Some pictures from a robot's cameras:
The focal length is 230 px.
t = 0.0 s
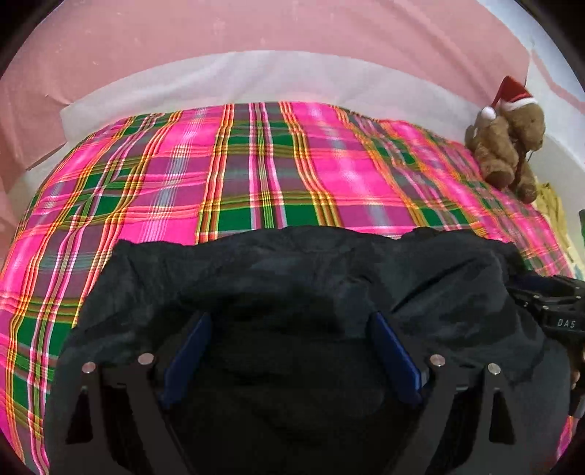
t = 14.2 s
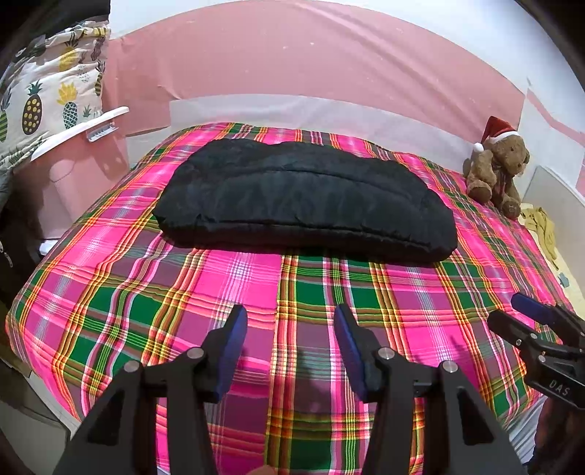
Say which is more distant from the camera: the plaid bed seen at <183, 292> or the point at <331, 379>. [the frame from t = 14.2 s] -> Farther: the plaid bed seen at <183, 292>
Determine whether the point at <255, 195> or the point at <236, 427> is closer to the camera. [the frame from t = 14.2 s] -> The nearer one is the point at <236, 427>.
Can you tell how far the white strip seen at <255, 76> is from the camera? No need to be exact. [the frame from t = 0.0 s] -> 436 mm.
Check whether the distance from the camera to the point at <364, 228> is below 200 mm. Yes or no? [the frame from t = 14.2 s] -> No
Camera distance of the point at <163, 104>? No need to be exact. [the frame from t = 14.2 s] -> I'd estimate 751 mm.
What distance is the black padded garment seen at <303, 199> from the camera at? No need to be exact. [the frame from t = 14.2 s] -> Roughly 288 mm from the viewpoint.
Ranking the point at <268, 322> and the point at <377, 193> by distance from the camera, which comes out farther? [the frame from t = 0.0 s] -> My answer is the point at <377, 193>.
